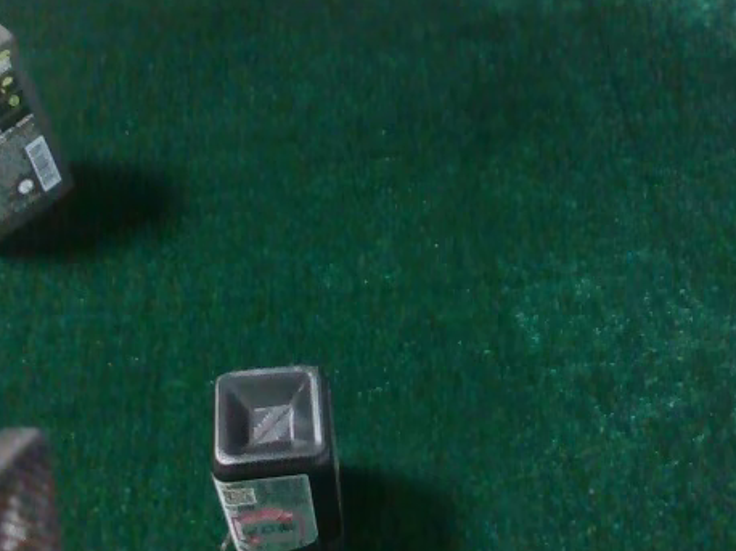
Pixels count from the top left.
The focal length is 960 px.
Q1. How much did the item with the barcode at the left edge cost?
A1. I can't tell its price from the photo.

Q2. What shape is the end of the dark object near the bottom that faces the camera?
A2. Square with rounded corners

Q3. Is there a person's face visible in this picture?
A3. No, there isn't.

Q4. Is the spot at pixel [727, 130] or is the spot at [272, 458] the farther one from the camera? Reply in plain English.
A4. From the camera's viewpoint, the farther of the spot at pixel [727, 130] and the spot at [272, 458] is the spot at pixel [727, 130].

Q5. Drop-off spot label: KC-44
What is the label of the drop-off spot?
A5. KC-44

